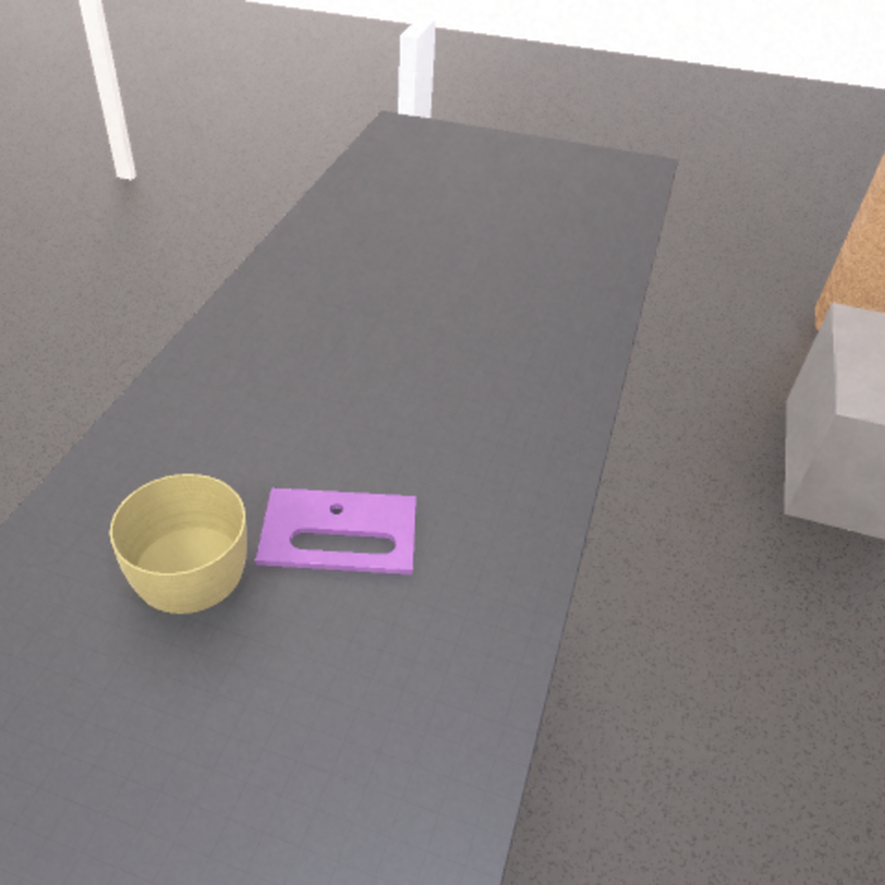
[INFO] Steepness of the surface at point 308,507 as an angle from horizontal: 0°
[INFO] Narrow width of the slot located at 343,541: 3.1 cm
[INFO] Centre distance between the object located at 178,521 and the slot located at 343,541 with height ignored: 16.6 cm
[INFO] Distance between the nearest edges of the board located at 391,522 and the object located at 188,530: 1.1 cm
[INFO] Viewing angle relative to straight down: 46°
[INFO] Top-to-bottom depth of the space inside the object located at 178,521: 7.4 cm
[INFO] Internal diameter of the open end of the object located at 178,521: 12.9 cm
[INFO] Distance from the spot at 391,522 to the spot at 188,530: 22.6 cm
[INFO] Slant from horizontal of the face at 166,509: 82°
